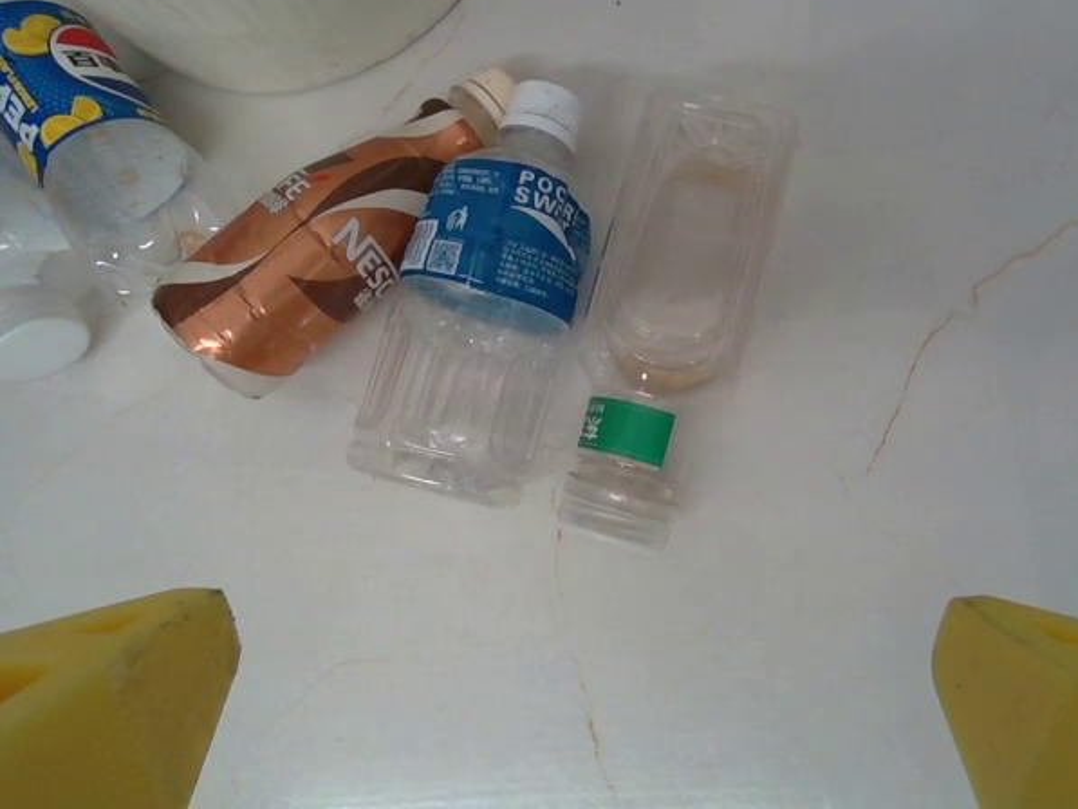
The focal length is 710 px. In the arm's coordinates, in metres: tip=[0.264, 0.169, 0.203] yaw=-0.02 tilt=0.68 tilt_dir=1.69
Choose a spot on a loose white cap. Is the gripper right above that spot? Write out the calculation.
Loose white cap: at (37, 329)
Going straight down, the gripper lands at: (636, 559)
Offset right in the picture ≈ -0.244 m
Offset up in the picture ≈ 0.091 m
Picture right, in the arm's axes = (cos(yaw), sin(yaw)) = (cos(-0.02), sin(-0.02)) = (1.000, -0.020)
Picture up, in the arm's axes = (-sin(yaw), cos(yaw)) = (0.020, 1.000)
Move = offset right × picture right + offset up × picture up = -0.244 × (1.000, -0.020) + 0.091 × (0.020, 1.000) = (-0.242, 0.096) m
Goal = tip + move = (0.264, 0.169) + (-0.242, 0.096) = (0.022, 0.265) m
Distance to move = √((-0.242)² + 0.096²) = 0.260 m
Lined up (within 0.02 m)? 0.260 ≥ 0.02, so no
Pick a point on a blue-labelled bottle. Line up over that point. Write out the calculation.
Blue-labelled bottle: at (490, 288)
Going straight down, the gripper lands at: (636, 559)
Offset right in the picture ≈ -0.046 m
Offset up in the picture ≈ 0.091 m
Picture right, in the arm's axes = (cos(yaw), sin(yaw)) = (cos(-0.02), sin(-0.02)) = (1.000, -0.020)
Picture up, in the arm's axes = (-sin(yaw), cos(yaw)) = (0.020, 1.000)
Move = offset right × picture right + offset up × picture up = -0.046 × (1.000, -0.020) + 0.091 × (0.020, 1.000) = (-0.044, 0.092) m
Goal = tip + move = (0.264, 0.169) + (-0.044, 0.092) = (0.220, 0.261) m
Distance to move = √((-0.044)² + 0.092²) = 0.102 m
Lined up before the move (within 0.02 m)? 0.102 ≥ 0.02, so no
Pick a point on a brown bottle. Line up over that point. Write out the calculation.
Brown bottle: at (318, 266)
Going straight down, the gripper lands at: (636, 559)
Offset right in the picture ≈ -0.110 m
Offset up in the picture ≈ 0.104 m
Picture right, in the arm's axes = (cos(yaw), sin(yaw)) = (cos(-0.02), sin(-0.02)) = (1.000, -0.020)
Picture up, in the arm's axes = (-sin(yaw), cos(yaw)) = (0.020, 1.000)
Move = offset right × picture right + offset up × picture up = -0.110 × (1.000, -0.020) + 0.104 × (0.020, 1.000) = (-0.108, 0.106) m
Goal = tip + move = (0.264, 0.169) + (-0.108, 0.106) = (0.156, 0.275) m
Distance to move = √((-0.108)² + 0.106²) = 0.151 m
Lined up before the move (within 0.02 m)? 0.151 ≥ 0.02, so no
